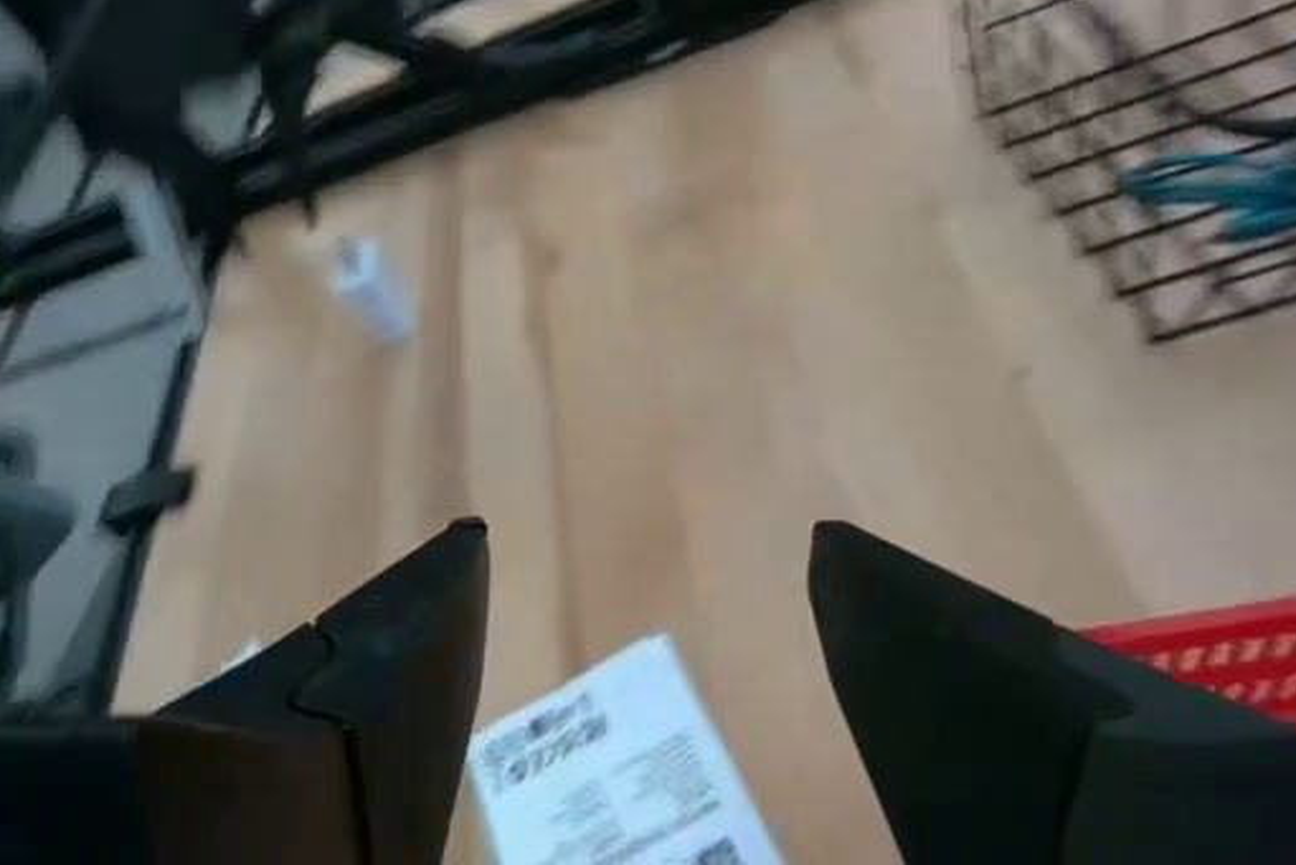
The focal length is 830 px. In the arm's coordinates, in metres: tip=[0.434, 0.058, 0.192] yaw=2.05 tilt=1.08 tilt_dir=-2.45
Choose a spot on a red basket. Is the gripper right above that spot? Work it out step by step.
Red basket: pixel (1279, 653)
Going straight down, the gripper lands at: (837, 848)
Gap right in the image ≈ 0.121 m
Gap up in the image ≈ 0.031 m
Image right, in the arm's axes = (cos(yaw), sin(yaw)) = (cos(2.05), sin(2.05)) = (-0.461, 0.887)
Image up, in the arm's axes = (-sin(yaw), cos(yaw)) = (-0.887, -0.461)
Move = gap right · image right + gap up · image up = 0.121 · (-0.461, 0.887) + 0.031 · (-0.887, -0.461) = (-0.083, 0.093) m
New position = tip + move = (0.434, 0.058) + (-0.083, 0.093) = (0.351, 0.151) m
Length of the move = √((-0.083)² + 0.093²) = 0.125 m
Lined up (within 0.02 m)? 0.125 ≥ 0.02, so no
